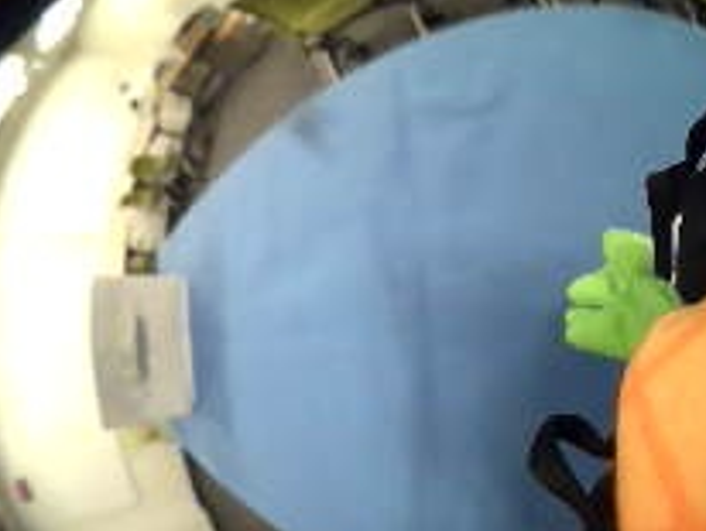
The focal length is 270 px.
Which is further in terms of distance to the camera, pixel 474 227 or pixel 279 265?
pixel 279 265

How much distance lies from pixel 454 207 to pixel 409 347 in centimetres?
8.1

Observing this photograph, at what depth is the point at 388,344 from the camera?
152 millimetres

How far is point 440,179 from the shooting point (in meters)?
0.145

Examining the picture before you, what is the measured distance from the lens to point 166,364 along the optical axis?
1.088 feet

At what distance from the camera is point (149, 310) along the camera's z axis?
1.074 ft

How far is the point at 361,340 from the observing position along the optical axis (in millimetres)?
165

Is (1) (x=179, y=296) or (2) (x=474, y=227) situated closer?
(2) (x=474, y=227)

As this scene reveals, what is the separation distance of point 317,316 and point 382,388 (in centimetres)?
7.3

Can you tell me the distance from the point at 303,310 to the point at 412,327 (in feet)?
0.313

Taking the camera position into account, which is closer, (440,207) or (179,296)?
(440,207)

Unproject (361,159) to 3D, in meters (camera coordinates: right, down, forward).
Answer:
(0.006, -0.077, 0.185)

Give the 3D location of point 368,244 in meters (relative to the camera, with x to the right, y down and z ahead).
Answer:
(0.010, -0.013, 0.172)

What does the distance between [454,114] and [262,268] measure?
205 mm

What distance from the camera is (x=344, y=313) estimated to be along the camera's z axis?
6.99 inches

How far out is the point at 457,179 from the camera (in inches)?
5.43

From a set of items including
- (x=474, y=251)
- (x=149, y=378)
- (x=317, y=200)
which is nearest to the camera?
(x=474, y=251)

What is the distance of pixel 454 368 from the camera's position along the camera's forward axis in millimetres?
125

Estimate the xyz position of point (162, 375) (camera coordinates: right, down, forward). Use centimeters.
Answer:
(-29.0, 15.9, 32.4)

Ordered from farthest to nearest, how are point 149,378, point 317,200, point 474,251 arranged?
1. point 149,378
2. point 317,200
3. point 474,251

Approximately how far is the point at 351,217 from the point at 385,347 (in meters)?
0.091

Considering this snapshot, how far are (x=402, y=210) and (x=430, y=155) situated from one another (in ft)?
0.122

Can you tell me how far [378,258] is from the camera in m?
0.165
